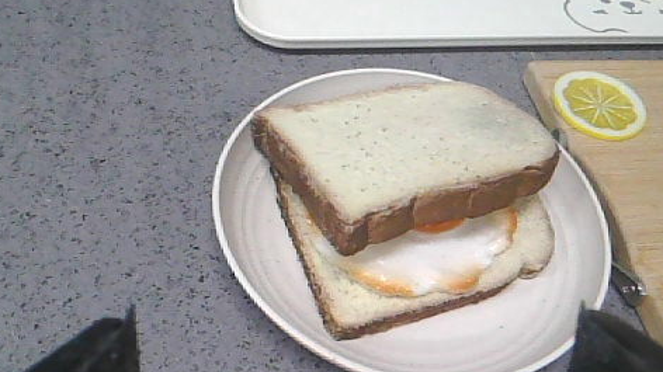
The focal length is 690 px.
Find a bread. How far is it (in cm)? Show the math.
Pixel: (388, 162)
Opposite edges: (289, 183), (554, 140)
Apparent size = sqrt((554 - 289)**2 + (183 - 140)**2) = 268 px
Physical size ~ 13.6 cm
Distance = focal length * physical size / apparent size = 690 * 13.6 / 268 = 35.0 cm
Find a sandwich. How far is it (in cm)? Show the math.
Pixel: (408, 186)
Opposite edges: (288, 231), (556, 147)
Apparent size = sqrt((556 - 288)**2 + (231 - 147)**2) = 281 px
Physical size ~ 14.0 cm
Distance = focal length * physical size / apparent size = 690 * 14.0 / 281 = 34.4 cm
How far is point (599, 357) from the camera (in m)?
0.095
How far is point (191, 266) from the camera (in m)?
0.330
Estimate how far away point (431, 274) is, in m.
0.320
